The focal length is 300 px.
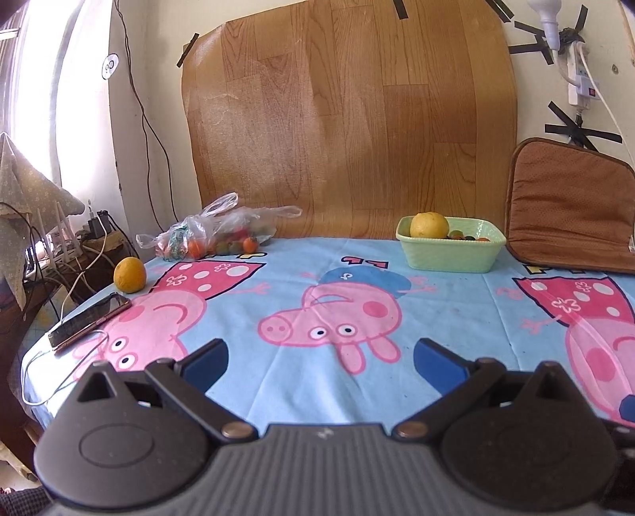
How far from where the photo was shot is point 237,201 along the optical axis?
58.2 centimetres

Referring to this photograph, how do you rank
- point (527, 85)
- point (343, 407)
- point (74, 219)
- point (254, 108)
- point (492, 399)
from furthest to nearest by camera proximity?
point (74, 219) > point (254, 108) > point (527, 85) > point (343, 407) > point (492, 399)

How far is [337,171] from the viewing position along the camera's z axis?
0.601m

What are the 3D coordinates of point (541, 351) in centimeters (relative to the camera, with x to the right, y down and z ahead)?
(21.6, 7.9, 23.0)

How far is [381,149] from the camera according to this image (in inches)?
21.57

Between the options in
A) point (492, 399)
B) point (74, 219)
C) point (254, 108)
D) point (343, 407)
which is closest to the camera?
point (492, 399)

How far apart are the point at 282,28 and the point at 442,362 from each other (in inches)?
27.06

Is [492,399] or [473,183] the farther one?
[473,183]

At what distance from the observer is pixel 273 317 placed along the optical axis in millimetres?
348

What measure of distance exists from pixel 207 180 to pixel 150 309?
0.442 meters

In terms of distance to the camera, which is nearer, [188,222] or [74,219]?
[188,222]

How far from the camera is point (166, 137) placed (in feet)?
2.218

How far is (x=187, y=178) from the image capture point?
0.722 meters

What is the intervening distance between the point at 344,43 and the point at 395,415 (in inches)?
24.85

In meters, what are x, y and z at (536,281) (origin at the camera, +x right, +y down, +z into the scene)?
(0.311, 0.013, 0.354)

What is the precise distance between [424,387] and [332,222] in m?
0.476

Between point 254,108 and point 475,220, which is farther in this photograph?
point 254,108

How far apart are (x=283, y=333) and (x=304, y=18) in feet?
2.035

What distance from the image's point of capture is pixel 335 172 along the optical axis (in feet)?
1.983

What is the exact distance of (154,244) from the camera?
57.3 centimetres

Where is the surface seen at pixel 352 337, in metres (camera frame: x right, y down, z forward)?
(0.029, 0.066, 0.300)

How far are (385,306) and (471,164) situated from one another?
376 millimetres

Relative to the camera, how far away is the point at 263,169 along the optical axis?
651 mm
